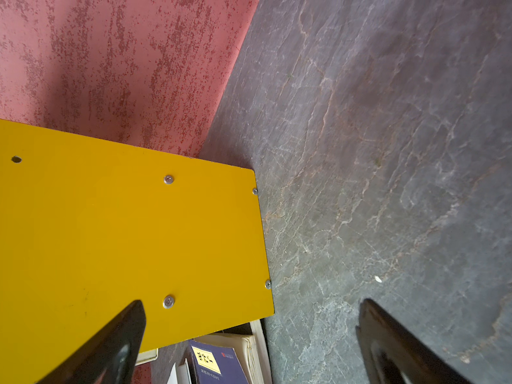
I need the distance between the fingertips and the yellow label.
From the fingertips, the distance to the yellow label comes to 33.1 cm.
